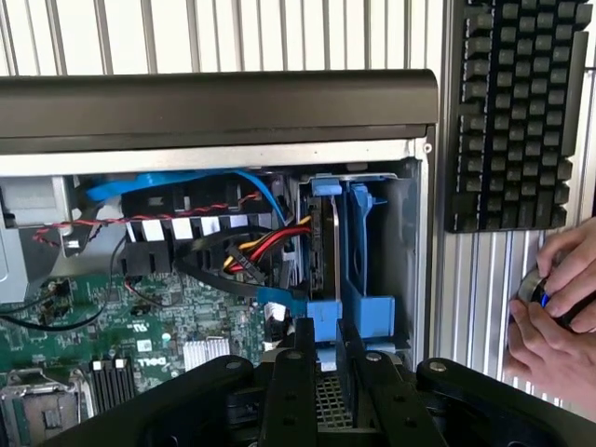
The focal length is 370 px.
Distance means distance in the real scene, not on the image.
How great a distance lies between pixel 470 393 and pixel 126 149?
179 mm

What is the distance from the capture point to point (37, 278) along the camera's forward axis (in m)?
0.269

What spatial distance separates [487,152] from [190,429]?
35.3 cm

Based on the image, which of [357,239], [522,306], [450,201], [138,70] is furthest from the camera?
[522,306]

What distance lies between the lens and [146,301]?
339 mm

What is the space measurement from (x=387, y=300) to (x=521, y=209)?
219 mm

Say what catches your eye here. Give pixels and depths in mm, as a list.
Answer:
- keyboard [518, 113]: 339 mm
- disk [327, 247]: 222 mm

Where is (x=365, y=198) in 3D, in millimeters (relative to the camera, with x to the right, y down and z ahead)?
(43, -18, 233)

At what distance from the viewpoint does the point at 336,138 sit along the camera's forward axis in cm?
19.3

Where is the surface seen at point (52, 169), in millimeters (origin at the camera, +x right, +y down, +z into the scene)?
(-123, -29, 182)

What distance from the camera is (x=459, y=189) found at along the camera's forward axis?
35.5 cm

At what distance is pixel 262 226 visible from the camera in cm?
25.2

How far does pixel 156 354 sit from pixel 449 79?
0.397 m

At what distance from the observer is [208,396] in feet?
0.292

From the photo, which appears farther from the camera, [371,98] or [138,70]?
[138,70]

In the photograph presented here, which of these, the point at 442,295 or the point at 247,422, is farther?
the point at 442,295

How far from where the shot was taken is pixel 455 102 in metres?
0.352

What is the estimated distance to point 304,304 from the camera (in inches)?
6.89
